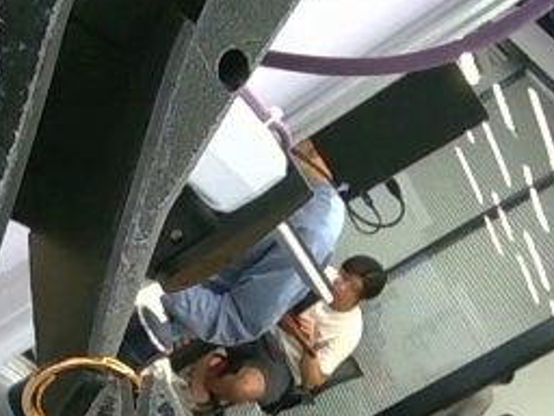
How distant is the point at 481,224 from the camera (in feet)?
14.945

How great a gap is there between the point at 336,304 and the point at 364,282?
16.2 cm

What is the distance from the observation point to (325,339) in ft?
13.100

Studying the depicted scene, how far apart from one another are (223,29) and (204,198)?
14.46 inches

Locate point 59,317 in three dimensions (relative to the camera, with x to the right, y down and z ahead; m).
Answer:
(-0.042, 0.021, 0.161)

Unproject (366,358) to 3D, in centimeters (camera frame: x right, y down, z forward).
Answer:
(45.0, 77.7, 443.8)

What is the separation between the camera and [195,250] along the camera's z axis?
561 mm

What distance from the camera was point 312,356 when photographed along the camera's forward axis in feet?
12.927

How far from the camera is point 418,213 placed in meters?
4.643

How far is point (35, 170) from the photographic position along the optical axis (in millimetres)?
195

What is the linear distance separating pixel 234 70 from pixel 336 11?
0.757 m

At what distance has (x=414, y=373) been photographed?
14.376 ft

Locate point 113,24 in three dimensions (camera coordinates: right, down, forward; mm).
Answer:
(-36, -40, 189)

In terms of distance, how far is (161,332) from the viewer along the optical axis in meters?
1.023

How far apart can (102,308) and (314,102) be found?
0.869 m

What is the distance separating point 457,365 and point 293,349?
920 mm

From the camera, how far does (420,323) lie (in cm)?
445.1
